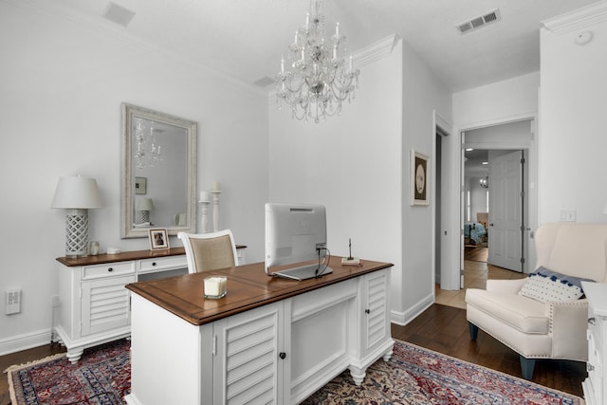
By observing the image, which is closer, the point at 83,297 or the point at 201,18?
the point at 83,297

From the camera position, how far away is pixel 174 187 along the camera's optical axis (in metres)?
3.43

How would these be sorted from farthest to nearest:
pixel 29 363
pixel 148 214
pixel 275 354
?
pixel 148 214
pixel 29 363
pixel 275 354

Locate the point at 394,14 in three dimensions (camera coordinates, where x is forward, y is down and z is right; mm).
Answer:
(2770, -1746, 842)

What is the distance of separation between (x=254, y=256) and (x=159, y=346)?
2992mm

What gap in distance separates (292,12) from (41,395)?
3.46 metres

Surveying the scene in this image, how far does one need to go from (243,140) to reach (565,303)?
3.78m

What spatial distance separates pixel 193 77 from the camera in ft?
11.9

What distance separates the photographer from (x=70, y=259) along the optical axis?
247 centimetres

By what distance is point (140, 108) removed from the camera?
3.13 metres

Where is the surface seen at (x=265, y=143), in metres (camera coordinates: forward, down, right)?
(4.55, -0.90, -0.59)

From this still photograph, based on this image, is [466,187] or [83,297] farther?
[466,187]

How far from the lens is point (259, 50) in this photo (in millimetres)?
3416

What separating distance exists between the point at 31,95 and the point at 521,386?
4384mm

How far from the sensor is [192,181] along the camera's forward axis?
3578 millimetres

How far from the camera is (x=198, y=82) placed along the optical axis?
3684mm

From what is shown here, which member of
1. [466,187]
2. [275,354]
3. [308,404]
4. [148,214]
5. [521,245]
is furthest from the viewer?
[466,187]

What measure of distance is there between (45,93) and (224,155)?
1865mm

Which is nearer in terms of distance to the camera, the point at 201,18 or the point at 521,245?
the point at 201,18

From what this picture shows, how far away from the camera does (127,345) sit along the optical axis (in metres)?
2.57

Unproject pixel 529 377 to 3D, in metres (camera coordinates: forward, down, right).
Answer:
(2.11, 1.24, 1.60)

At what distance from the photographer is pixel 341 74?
234 cm

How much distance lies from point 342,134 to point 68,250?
9.94ft
